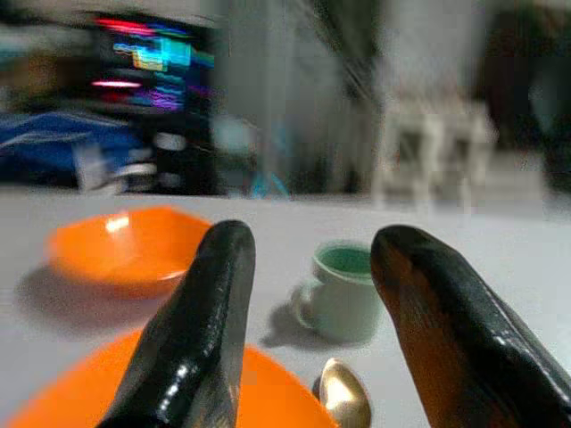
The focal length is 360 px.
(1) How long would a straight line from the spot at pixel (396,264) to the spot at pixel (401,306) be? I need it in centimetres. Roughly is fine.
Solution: They're about 1 cm apart.
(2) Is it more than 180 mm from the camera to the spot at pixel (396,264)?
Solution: nope
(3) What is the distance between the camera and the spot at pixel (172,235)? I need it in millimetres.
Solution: Its depth is about 482 mm.
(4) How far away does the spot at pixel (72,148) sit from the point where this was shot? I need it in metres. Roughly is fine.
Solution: Close to 0.75 m.
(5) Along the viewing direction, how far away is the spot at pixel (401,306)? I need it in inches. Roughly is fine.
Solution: It's 3 in away.
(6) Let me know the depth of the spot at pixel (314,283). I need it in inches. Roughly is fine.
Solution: The depth is 14 in.
